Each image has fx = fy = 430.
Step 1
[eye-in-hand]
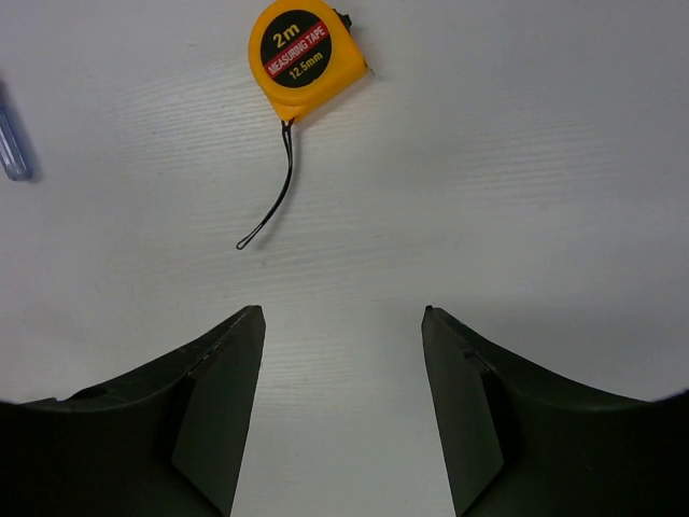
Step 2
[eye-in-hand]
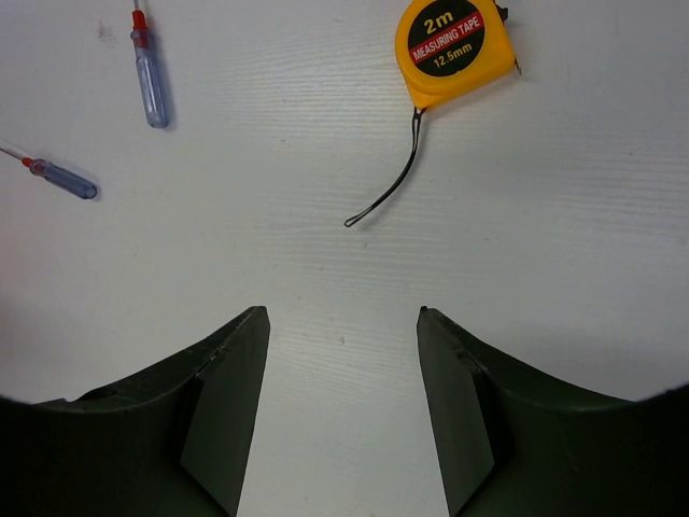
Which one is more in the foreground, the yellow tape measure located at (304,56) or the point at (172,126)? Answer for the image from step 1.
the yellow tape measure located at (304,56)
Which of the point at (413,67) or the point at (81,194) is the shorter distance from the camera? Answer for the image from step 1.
the point at (413,67)
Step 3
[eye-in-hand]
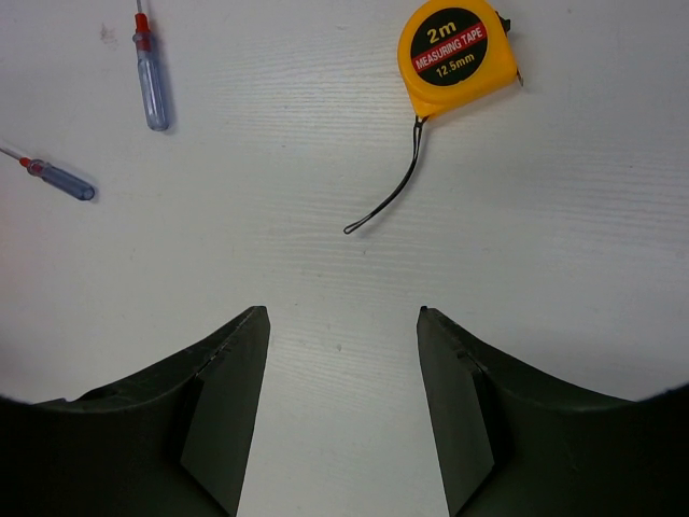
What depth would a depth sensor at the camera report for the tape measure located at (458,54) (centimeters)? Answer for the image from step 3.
around 22.0 cm
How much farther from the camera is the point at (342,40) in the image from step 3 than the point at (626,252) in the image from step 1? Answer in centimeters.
3.6 cm
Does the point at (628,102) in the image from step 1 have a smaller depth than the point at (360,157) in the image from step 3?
yes
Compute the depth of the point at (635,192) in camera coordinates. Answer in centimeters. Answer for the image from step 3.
around 21.5 cm
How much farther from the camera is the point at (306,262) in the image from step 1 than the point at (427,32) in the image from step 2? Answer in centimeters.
4.1 cm
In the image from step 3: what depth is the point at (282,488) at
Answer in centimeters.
around 32.0 cm
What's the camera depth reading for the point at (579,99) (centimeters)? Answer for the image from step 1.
around 21.8 cm
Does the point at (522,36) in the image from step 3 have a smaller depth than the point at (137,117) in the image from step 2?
yes
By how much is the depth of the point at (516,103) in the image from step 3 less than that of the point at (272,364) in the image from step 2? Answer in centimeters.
8.4 cm
